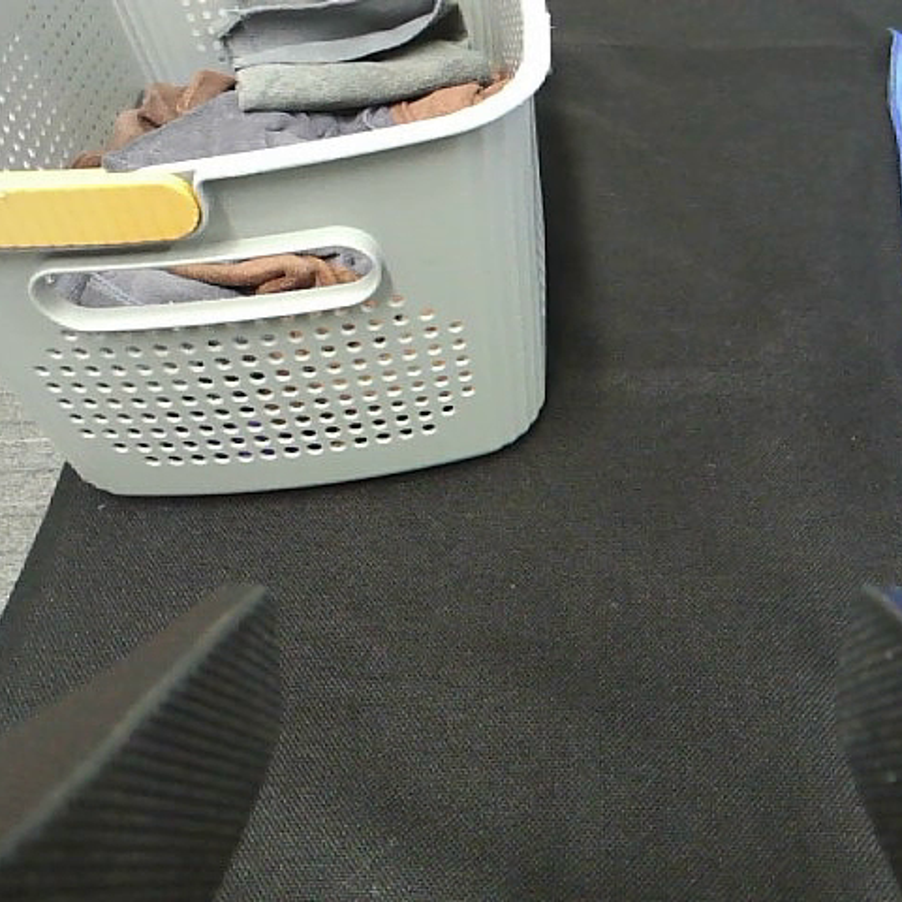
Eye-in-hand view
[INFO] the grey perforated basket at (284, 376) L/R of the jaws: left
[INFO] forward fingertip travel left to the grey perforated basket at (284, 376) (metres): 0.26
